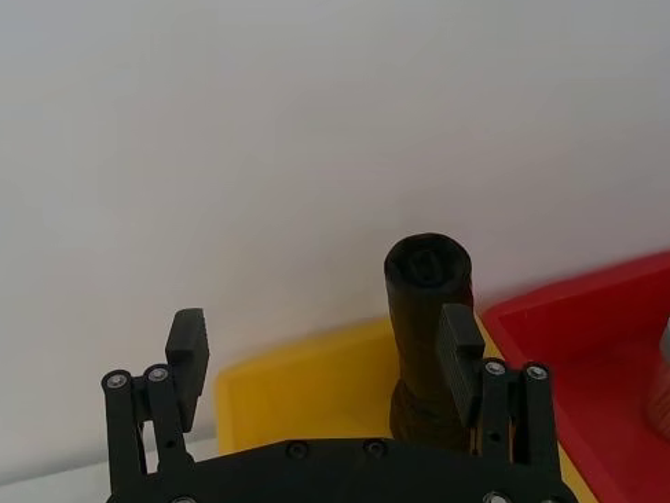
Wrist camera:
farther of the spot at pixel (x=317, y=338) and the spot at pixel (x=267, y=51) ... the spot at pixel (x=317, y=338)
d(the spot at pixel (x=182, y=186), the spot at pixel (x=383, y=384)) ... 20.7 centimeters
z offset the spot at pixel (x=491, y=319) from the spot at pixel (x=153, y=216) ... 5.5 centimeters
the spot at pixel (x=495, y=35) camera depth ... 28.1 centimeters
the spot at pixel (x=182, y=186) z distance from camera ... 30.6 centimeters
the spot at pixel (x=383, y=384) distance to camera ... 40.3 centimeters
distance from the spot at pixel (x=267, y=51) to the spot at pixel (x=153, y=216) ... 11.6 centimeters
